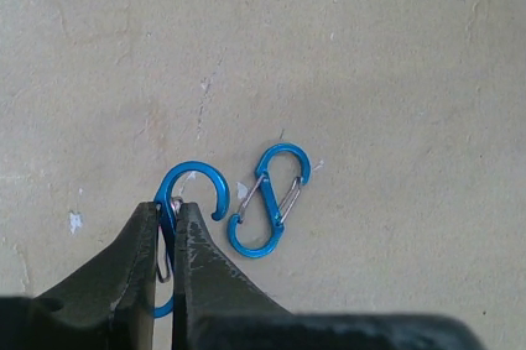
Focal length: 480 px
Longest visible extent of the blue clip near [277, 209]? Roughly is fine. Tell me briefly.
About 51 millimetres.
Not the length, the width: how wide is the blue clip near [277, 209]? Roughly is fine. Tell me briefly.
20 millimetres, roughly.
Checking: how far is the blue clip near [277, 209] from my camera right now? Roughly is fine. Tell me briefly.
207 millimetres or so.
